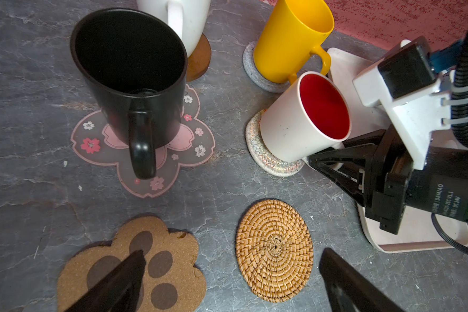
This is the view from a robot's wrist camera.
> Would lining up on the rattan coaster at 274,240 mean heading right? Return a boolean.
true
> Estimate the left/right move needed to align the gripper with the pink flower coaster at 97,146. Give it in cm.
14.6cm to the left
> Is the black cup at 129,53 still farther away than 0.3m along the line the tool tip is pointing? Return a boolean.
false
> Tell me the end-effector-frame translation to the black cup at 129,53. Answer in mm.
100mm to the left, 94mm up, 141mm forward
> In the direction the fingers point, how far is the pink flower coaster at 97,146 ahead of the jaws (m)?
~0.121m
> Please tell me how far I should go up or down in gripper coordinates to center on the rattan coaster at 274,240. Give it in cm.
10.0cm down
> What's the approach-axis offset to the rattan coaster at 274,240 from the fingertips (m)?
~0.095m
